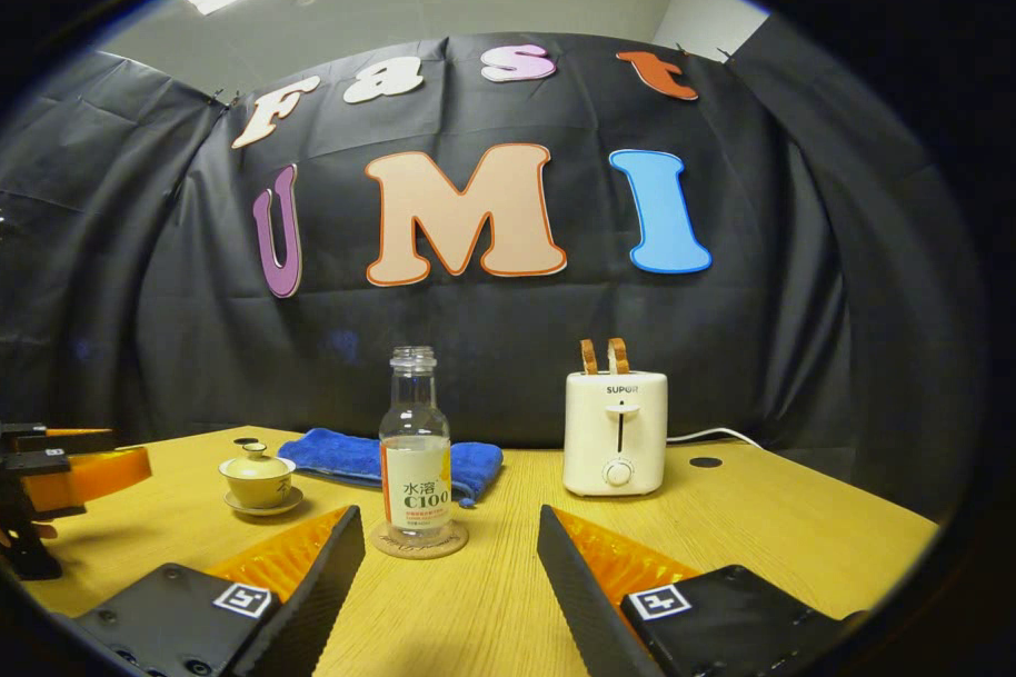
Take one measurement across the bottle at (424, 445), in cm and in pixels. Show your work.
True size ~ 5.9 cm
Edges: (380, 447), (449, 445)
Size in pixels = sqrt((449 - 380)**2 + (447 - 445)**2) = 69 px
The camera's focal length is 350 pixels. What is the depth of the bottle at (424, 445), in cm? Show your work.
Depth = focal length * true size / size in pixels = 350 * 5.9 / 69 = 29.9 cm
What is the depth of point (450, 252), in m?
0.62
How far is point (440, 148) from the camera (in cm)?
60.8
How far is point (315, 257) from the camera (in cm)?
67.9
